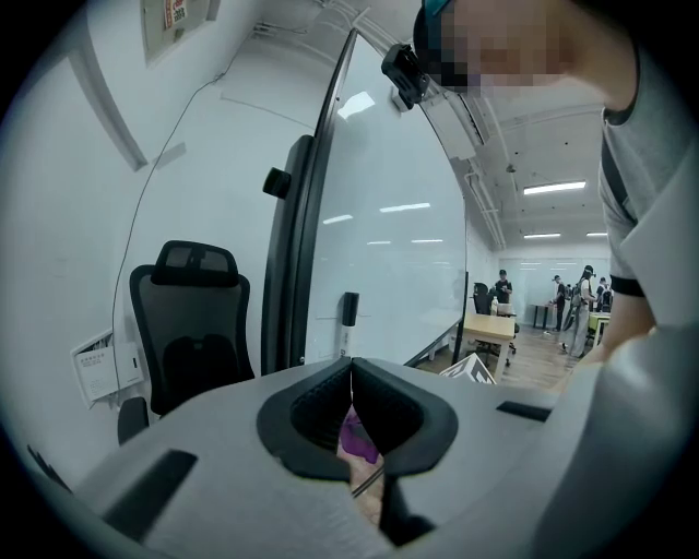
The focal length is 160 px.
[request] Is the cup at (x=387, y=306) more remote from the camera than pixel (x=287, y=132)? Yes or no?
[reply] I don't see the cup anywhere in the frame.
[request] how much further is pixel (x=469, y=304) than the table at (x=492, y=329) from the cam
Use a full sentence.
[reply] Measured from the camera, pixel (x=469, y=304) sits behind the table at (x=492, y=329) by 80.9 inches.
